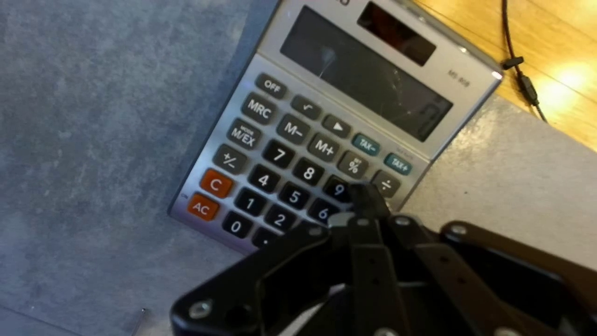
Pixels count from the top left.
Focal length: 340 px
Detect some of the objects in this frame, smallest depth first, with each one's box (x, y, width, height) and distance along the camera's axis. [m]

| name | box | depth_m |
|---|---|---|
| silver calculator | [169, 0, 333, 253] | 0.164 |
| black cable | [502, 0, 45, 122] | 1.016 |

